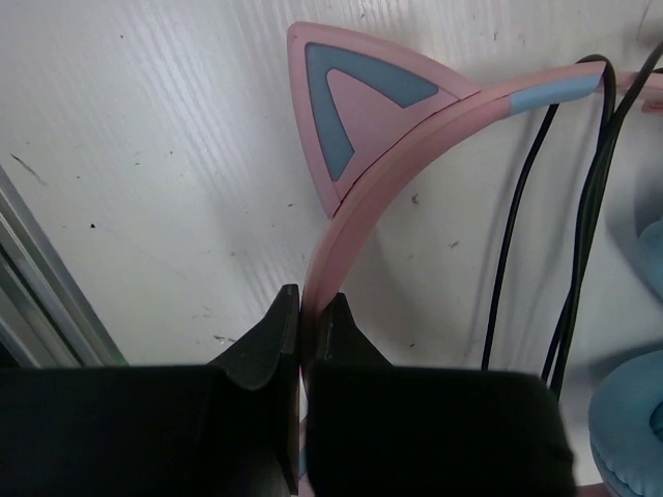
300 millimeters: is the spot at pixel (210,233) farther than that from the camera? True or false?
False.

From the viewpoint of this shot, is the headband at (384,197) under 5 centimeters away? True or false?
False.

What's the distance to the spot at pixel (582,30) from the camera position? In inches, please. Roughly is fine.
5 inches.

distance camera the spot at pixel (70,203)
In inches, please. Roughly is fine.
7 inches.

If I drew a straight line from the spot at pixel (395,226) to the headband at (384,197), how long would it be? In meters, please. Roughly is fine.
0.05 meters.

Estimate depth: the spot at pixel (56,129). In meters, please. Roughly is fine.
0.16 meters.

